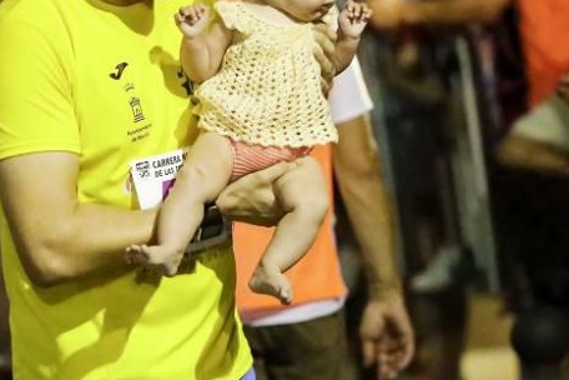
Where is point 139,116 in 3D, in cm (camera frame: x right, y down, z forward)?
(-26, -13, 641)

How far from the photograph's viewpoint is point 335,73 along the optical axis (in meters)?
6.74

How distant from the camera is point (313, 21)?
21.8 feet

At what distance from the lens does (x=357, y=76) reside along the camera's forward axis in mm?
8178

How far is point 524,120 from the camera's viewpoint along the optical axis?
11.4 meters

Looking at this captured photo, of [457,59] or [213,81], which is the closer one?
[213,81]

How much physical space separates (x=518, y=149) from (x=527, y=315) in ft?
8.50

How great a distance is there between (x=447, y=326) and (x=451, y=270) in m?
0.65

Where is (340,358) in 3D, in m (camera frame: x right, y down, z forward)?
(0.13, 0.38, 8.28)

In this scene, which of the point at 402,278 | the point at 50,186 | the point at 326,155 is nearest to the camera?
the point at 50,186

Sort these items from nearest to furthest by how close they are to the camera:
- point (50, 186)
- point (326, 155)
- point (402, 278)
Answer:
point (50, 186)
point (326, 155)
point (402, 278)

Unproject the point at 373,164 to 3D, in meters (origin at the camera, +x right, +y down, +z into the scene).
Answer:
(0.20, -0.06, 8.32)

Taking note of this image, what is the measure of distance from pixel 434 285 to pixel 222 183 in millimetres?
6746

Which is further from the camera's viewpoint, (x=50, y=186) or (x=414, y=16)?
(x=414, y=16)

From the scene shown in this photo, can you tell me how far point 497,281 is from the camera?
41.6ft

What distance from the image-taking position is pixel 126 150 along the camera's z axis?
6.41m

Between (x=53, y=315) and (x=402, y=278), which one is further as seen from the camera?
(x=402, y=278)

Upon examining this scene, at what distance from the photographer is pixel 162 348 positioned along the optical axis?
255 inches

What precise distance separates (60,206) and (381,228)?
6.97 ft

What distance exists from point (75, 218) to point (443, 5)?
23.1 feet

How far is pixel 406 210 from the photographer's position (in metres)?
13.7

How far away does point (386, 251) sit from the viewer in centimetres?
830

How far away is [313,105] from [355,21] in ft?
0.71
